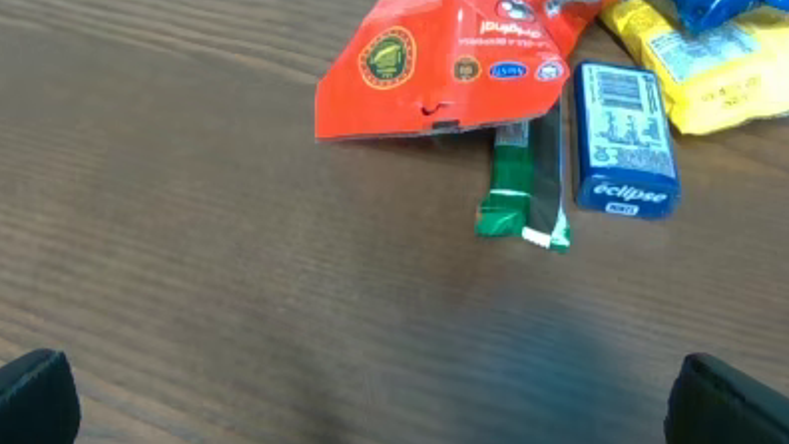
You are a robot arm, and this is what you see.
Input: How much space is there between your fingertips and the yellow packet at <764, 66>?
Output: 28.4 cm.
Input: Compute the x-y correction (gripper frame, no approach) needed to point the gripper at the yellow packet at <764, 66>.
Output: Right by 18.3 cm, down by 2.0 cm.
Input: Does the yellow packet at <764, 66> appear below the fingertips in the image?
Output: No.
